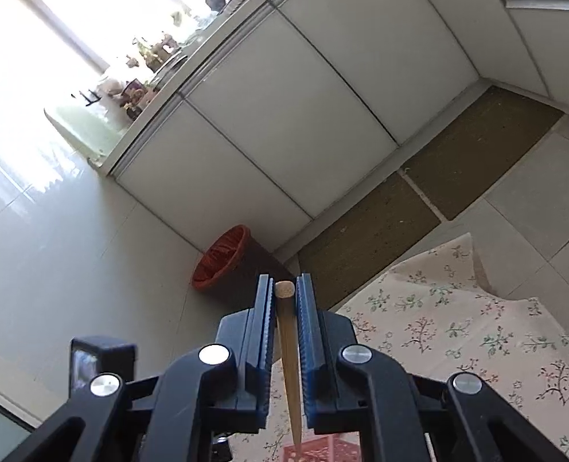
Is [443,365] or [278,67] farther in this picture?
[278,67]

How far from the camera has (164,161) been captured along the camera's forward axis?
1.13m

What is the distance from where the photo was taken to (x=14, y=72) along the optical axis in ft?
3.13

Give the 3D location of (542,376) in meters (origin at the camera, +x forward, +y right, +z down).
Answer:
(0.279, 0.271, 0.163)

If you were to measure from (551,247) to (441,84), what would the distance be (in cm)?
69.0

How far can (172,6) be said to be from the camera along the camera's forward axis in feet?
4.52

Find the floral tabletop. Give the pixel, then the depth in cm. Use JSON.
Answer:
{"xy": [494, 371], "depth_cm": 33.3}

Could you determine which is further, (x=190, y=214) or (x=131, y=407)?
(x=190, y=214)

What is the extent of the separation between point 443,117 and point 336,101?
1.300 feet

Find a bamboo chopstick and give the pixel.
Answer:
(291, 371)

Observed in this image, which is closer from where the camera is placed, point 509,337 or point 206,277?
point 509,337

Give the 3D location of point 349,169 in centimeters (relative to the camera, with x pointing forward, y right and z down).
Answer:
(118.7, 22.1, -20.9)

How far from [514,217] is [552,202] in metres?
0.11

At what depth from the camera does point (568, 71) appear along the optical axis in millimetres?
533

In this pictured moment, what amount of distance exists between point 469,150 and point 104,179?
1.22m

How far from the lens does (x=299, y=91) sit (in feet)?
3.38

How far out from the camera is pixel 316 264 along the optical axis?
1.23 meters

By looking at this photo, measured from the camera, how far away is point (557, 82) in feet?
1.98

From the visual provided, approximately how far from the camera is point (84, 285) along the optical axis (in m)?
0.80
